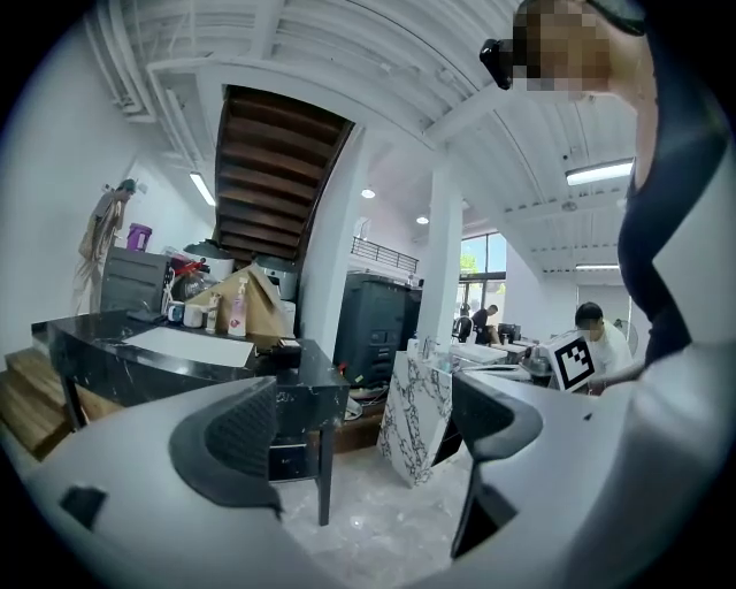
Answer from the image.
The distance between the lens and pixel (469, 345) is 1.70m.
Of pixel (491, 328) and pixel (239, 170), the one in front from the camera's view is pixel (239, 170).
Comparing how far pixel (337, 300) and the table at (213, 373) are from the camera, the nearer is the table at (213, 373).
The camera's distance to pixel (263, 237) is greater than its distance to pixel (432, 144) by 0.89m.
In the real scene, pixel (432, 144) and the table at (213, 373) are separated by 2.17m, point to point.
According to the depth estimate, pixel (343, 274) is 1.18m from the camera.
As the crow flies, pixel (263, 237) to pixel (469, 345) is 2.98m.
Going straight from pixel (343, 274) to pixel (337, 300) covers 0.19m.
